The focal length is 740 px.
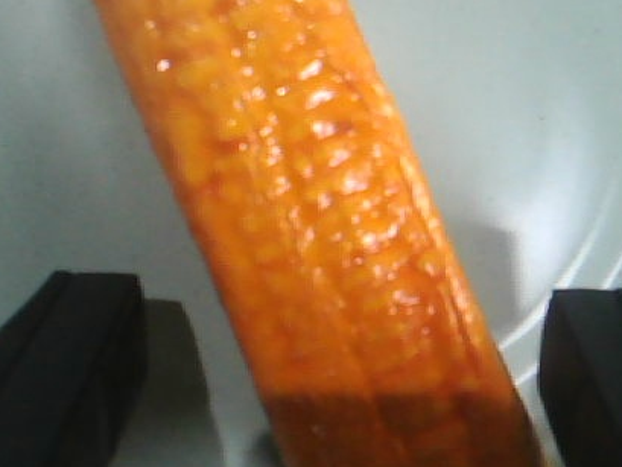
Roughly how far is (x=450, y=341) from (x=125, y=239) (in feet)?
0.205

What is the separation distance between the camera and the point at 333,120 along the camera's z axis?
0.326ft

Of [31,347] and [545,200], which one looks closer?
[31,347]

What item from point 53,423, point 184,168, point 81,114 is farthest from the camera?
point 81,114

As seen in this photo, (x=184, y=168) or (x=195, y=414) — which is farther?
(x=195, y=414)

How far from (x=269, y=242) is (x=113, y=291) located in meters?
0.022

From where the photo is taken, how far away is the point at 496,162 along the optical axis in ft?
0.459

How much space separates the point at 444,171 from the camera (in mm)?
139

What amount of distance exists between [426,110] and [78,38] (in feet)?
0.208

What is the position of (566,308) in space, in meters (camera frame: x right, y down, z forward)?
(0.035, 0.010, 0.102)

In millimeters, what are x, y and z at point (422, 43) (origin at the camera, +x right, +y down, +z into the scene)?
(21, -35, 136)

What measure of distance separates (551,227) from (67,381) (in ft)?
0.305

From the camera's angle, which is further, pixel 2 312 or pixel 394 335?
pixel 2 312

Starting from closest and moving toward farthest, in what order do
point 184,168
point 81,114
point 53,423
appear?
point 53,423 → point 184,168 → point 81,114

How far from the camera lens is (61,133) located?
13.2 cm

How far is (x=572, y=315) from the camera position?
0.101m

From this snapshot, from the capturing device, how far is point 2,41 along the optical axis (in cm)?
12.9

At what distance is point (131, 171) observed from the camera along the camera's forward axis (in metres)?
0.134

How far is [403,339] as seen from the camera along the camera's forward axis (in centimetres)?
10.4

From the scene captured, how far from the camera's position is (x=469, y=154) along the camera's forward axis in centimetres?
13.9

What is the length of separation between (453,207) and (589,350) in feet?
0.167

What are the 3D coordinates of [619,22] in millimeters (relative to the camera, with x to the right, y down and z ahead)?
(59, -40, 137)
